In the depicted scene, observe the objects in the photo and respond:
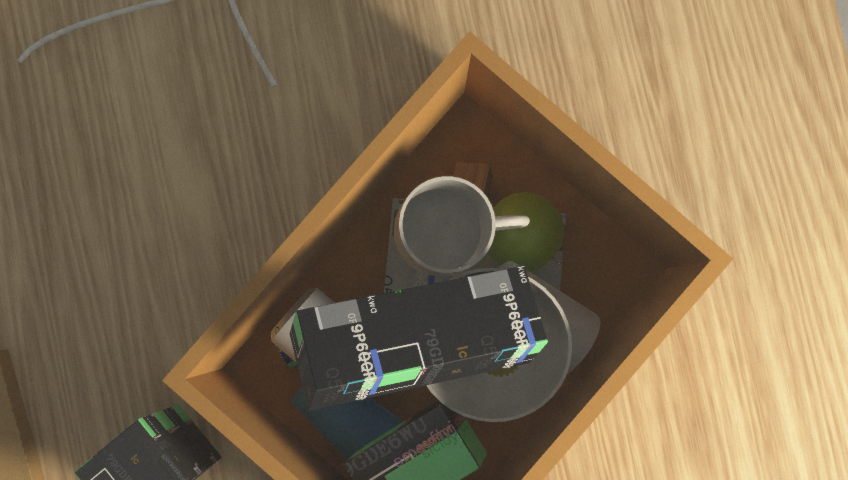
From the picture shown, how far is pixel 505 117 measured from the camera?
1.376 metres

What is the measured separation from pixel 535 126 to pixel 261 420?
376 mm

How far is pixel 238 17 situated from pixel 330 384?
1.521 ft

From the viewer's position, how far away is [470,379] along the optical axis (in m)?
1.295

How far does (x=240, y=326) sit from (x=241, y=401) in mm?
97

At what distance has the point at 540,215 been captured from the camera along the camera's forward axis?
133.1cm

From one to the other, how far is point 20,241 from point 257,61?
302 millimetres

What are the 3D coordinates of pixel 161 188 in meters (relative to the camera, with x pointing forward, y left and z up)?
(1.433, 0.267, 0.052)

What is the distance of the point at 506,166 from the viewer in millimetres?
1431

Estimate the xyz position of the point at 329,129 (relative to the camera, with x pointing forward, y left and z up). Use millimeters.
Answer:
(1436, 96, 113)

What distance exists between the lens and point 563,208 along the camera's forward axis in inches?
56.23

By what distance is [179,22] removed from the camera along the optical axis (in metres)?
1.441

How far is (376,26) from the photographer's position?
56.73 inches

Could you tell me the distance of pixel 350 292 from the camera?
4.672 feet
